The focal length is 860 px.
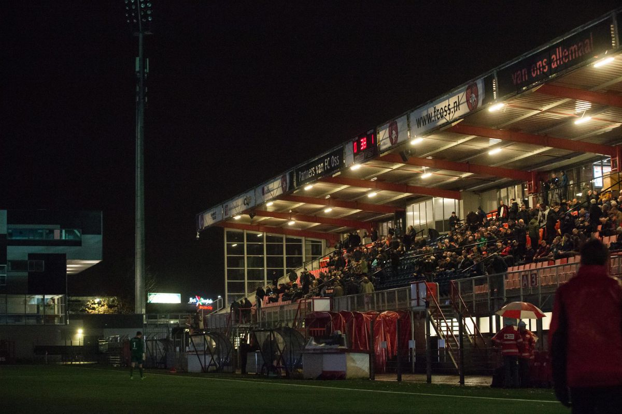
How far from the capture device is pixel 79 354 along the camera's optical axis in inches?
2170

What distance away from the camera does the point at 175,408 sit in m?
13.5

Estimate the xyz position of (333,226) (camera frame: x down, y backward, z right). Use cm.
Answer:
(136, -5862, 150)

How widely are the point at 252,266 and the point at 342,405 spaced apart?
45179 mm

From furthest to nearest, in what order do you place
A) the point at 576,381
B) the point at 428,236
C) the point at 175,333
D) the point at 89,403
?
the point at 428,236
the point at 175,333
the point at 89,403
the point at 576,381

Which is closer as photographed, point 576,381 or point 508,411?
point 576,381

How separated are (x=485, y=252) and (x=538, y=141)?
17.0 ft

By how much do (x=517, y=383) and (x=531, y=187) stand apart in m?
22.7

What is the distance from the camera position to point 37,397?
16625mm

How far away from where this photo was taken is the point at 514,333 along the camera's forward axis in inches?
698

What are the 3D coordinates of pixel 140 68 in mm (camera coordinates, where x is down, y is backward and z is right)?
(-8941, -55250, -10938)

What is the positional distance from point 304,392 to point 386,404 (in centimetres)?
414

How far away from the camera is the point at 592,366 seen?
16.3ft

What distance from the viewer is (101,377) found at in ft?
88.7

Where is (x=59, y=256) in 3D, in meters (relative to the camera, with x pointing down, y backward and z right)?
(3.69, -63.47, -18.53)

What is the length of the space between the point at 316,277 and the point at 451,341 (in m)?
26.5

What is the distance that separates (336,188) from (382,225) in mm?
10599

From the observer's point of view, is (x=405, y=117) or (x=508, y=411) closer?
(x=508, y=411)

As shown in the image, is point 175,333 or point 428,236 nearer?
point 175,333

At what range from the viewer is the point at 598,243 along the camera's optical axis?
17.3 ft

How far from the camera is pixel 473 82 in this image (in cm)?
2852

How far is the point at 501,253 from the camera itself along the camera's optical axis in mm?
30422

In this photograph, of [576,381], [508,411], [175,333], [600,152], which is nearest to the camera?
[576,381]
